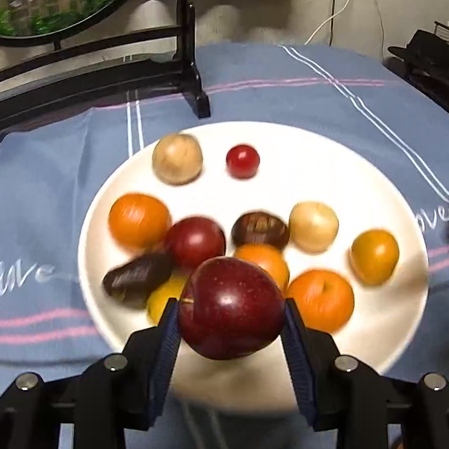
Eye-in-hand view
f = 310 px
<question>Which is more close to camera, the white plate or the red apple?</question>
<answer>the red apple</answer>
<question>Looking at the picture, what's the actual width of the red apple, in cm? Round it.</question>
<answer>4 cm</answer>
